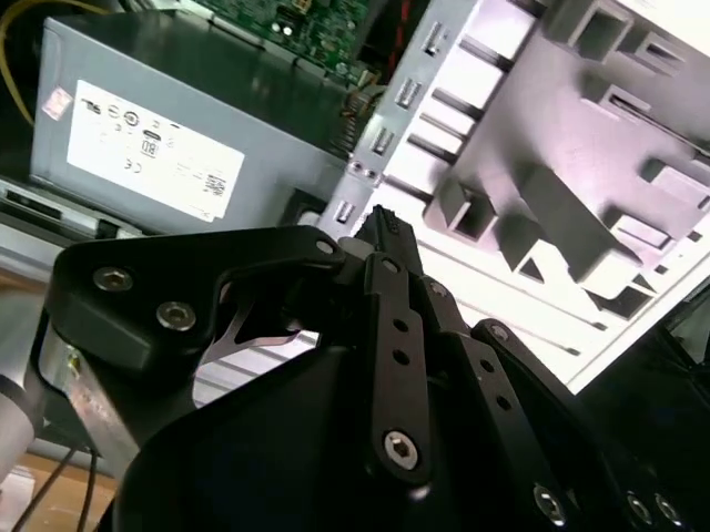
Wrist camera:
| the spot at pixel x=602, y=115 vs the spot at pixel x=615, y=340 nearer | the spot at pixel x=602, y=115 |
| the spot at pixel x=487, y=266 vs the spot at pixel x=358, y=181 nearer | the spot at pixel x=358, y=181 |
| the spot at pixel x=636, y=479 vs the spot at pixel x=645, y=233 nearer | the spot at pixel x=636, y=479 |
| the spot at pixel x=387, y=335 observed depth | 9 cm |
| Euclidean distance the spot at pixel x=487, y=266 to the spot at pixel x=387, y=335 | 35 cm |
| spatial distance the spot at pixel x=636, y=479 to the spot at pixel x=358, y=181 | 15 cm |
